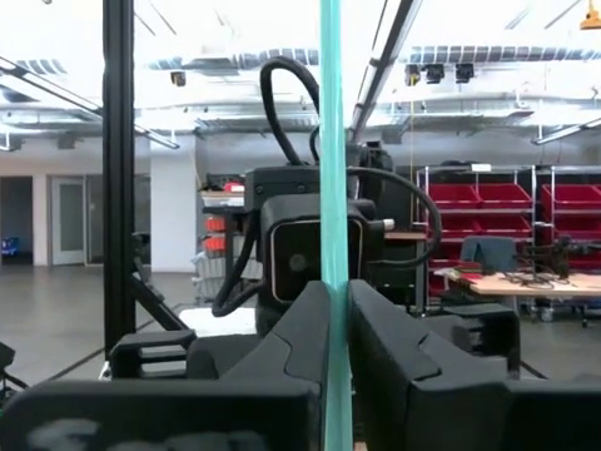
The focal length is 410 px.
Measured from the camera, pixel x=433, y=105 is 466 cm away.
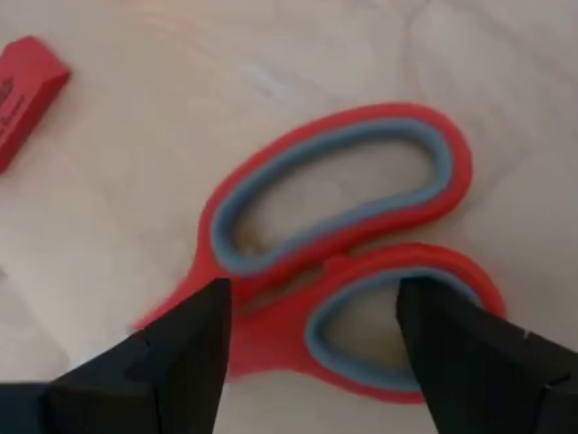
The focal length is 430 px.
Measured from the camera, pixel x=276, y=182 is 12 cm away.
